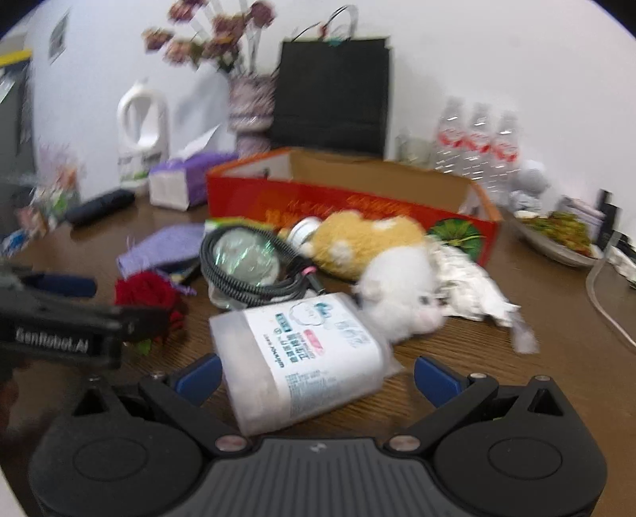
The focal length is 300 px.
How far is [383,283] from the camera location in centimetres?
19.0

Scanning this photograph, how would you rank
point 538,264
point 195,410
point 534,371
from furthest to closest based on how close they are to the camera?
point 538,264 → point 534,371 → point 195,410

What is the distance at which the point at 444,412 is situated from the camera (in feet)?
0.222

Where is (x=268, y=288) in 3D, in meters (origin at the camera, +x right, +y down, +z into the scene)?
(-0.035, 0.001, 0.204)

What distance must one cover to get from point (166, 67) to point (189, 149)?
2.420 feet

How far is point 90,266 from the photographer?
0.277 m

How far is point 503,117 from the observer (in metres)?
0.484

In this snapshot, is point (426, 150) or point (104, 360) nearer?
point (104, 360)

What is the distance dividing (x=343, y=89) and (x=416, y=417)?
61.1 centimetres

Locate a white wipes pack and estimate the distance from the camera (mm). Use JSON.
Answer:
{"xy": [302, 354], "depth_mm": 138}

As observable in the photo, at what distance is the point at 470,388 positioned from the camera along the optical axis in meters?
0.078

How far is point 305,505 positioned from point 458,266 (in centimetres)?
24.3

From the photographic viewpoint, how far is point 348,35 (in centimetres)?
52.6

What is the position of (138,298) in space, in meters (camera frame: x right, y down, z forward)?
(-0.132, 0.008, 0.189)

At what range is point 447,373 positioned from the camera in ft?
0.344

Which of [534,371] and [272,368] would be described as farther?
[534,371]

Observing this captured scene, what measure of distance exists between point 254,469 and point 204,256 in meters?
0.177

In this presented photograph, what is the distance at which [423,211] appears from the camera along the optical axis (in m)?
0.255
